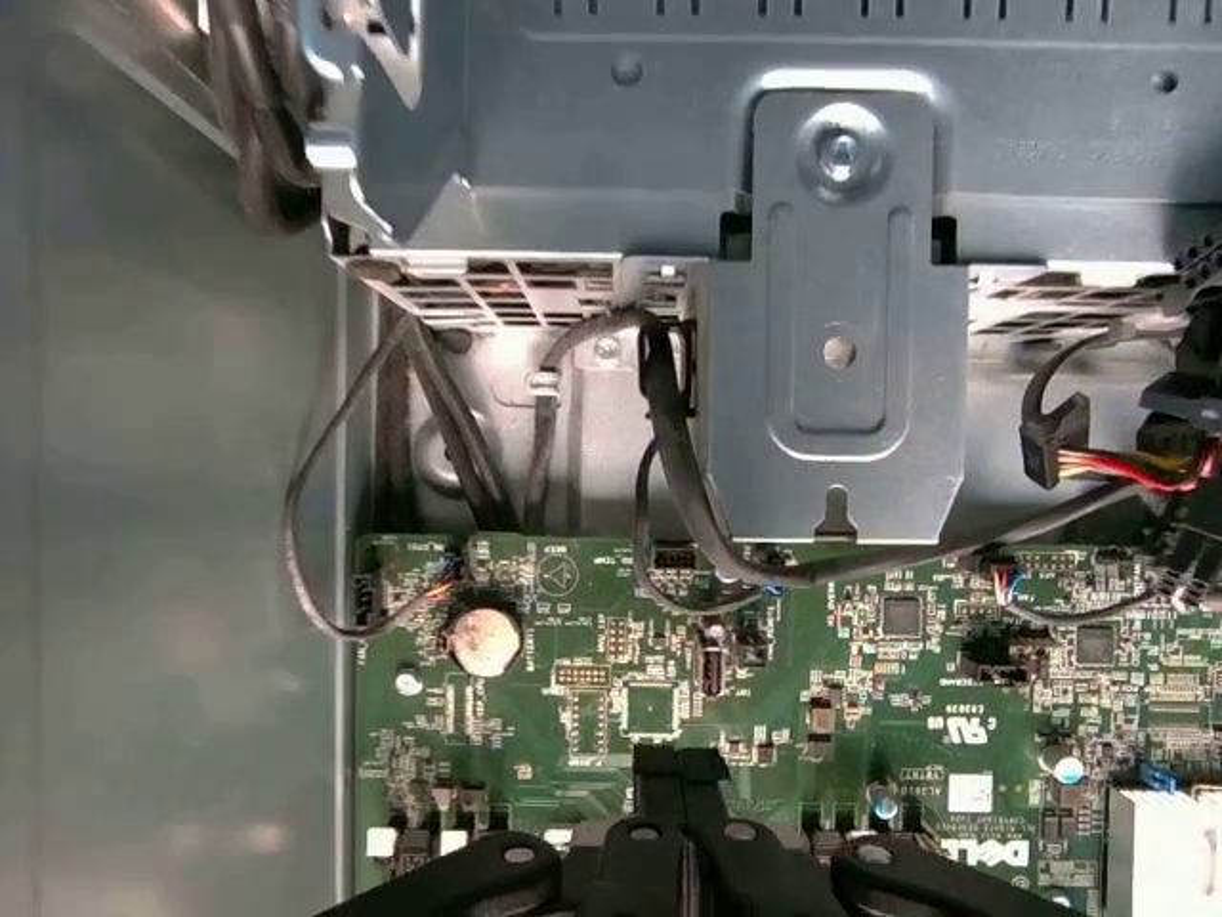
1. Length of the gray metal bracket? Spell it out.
eight centimetres
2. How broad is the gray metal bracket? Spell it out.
five centimetres
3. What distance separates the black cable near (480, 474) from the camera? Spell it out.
twenty-three centimetres
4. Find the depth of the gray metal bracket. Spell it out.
fourteen centimetres
